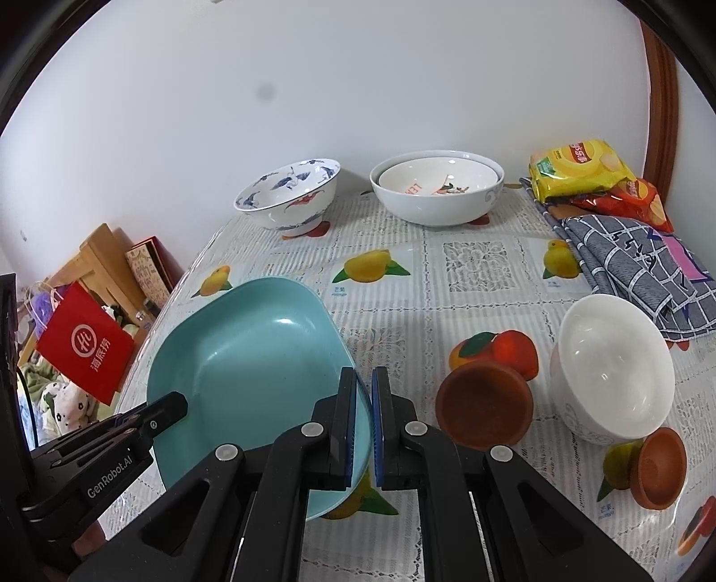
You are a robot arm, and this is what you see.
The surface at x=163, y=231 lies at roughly 0.592 m from the camera.
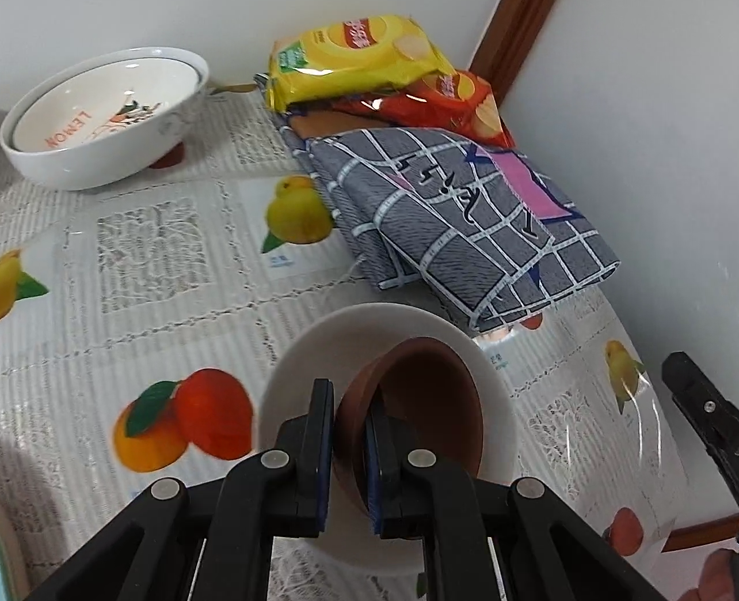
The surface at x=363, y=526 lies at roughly 0.116 m from the camera.
